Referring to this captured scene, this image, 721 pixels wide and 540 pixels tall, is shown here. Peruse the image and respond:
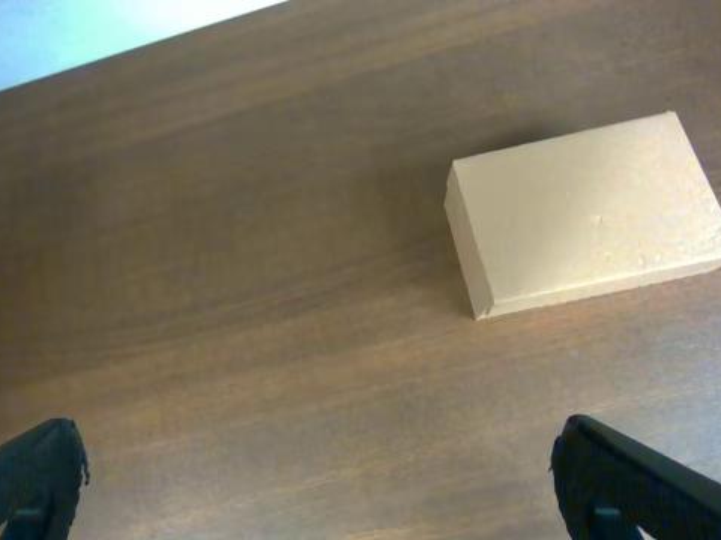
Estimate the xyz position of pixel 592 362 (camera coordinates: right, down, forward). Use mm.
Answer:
(223, 89, 485)

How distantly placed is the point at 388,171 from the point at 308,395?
10.33 inches

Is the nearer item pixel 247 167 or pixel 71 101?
pixel 247 167

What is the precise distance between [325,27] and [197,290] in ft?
1.232

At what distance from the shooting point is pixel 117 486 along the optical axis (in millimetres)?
479

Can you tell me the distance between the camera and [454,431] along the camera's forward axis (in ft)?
1.556

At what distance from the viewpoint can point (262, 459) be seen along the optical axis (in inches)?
18.82

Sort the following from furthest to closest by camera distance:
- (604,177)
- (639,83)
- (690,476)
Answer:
(639,83) > (604,177) > (690,476)

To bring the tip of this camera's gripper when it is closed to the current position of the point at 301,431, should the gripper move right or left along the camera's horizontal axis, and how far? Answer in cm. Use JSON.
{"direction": "left", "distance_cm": 5.2}

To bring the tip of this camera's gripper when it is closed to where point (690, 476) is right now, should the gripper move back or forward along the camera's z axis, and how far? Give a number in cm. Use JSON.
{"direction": "back", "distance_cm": 2.4}

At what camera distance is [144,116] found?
2.004 ft

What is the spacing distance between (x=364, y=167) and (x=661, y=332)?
0.346 metres

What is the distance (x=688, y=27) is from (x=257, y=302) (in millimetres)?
587

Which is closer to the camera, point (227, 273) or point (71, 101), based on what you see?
point (227, 273)

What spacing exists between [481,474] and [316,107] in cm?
44.5

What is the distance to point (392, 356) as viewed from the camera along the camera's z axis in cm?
50.0

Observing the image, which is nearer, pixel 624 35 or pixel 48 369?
pixel 48 369

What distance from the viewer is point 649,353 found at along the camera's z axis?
1.588 ft

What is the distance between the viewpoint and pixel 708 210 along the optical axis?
0.413 m

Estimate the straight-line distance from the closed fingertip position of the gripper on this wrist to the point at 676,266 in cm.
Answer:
40.5

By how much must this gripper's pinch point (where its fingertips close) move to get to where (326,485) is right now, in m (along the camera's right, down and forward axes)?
(-0.026, 0.174, 0.373)

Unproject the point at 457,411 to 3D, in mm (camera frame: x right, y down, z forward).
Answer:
(93, 138, 479)

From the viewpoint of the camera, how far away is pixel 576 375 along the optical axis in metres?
0.482

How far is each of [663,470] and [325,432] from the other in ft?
1.435

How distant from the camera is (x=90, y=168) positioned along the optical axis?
1.950ft

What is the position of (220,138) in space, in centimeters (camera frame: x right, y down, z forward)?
(-17.5, -16.2, 59.2)

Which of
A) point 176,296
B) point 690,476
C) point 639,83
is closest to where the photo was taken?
point 690,476
